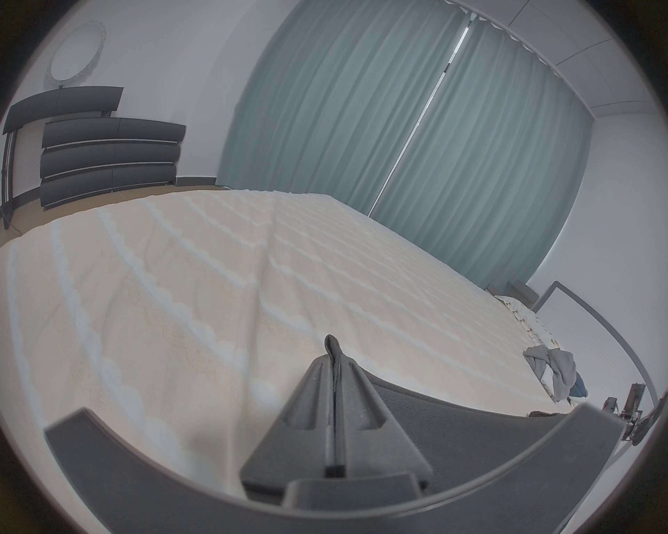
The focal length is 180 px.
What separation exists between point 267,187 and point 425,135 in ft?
4.696

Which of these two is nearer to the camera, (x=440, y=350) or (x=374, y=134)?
(x=440, y=350)

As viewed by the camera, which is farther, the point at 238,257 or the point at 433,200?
the point at 433,200

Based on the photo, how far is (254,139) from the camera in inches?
55.95

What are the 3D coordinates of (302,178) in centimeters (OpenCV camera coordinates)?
(-26.1, -76.4, 144.5)

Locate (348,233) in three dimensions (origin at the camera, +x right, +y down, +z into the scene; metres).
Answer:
(0.049, -0.102, 0.548)

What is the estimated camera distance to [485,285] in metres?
1.380

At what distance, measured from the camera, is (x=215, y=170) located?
1.643m

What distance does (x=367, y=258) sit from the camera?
1.430 feet

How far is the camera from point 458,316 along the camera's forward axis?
396 millimetres

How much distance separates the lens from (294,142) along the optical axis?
135.0 cm

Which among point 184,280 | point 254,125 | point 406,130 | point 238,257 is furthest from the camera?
point 254,125

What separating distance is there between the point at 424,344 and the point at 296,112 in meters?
1.802

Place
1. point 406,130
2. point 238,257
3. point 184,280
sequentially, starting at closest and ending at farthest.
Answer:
1. point 184,280
2. point 238,257
3. point 406,130

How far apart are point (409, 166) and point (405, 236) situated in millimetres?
552

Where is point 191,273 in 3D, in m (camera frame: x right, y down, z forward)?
(-0.153, 0.006, 0.166)

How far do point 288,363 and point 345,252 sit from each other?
0.987ft

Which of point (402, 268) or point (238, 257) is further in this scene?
point (402, 268)

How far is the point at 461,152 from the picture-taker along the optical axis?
3.420ft

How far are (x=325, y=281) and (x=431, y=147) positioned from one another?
145.1 cm

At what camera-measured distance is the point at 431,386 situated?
0.573ft

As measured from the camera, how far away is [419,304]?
350 mm

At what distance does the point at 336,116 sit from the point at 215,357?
1666 mm
